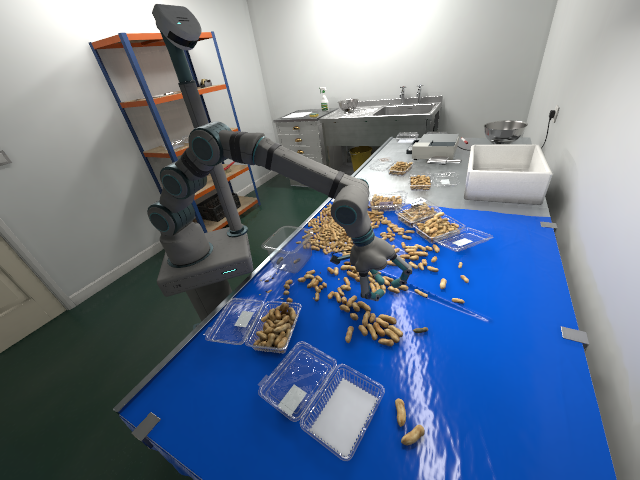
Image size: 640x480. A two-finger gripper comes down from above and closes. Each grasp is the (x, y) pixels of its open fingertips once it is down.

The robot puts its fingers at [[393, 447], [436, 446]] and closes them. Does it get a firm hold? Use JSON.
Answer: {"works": false, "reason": "slips"}

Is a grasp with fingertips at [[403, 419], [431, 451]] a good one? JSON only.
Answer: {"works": false, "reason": "blocked"}

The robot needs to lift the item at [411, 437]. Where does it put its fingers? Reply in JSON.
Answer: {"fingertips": [[408, 427], [420, 448]]}

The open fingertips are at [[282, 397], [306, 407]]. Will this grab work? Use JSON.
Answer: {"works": true}

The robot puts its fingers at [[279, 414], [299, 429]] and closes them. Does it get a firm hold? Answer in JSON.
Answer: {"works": false, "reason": "slips"}

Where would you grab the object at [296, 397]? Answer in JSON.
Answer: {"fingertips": [[278, 400], [309, 405]]}

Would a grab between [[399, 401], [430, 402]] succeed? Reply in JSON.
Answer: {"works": false, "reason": "finger_hits_object"}

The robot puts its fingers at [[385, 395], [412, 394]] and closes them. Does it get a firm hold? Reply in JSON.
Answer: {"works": false, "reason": "misses"}

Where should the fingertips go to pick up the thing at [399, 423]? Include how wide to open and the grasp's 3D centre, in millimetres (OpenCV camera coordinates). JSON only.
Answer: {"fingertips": [[391, 413], [411, 414]], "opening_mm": 43, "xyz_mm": [179, 384, 620]}

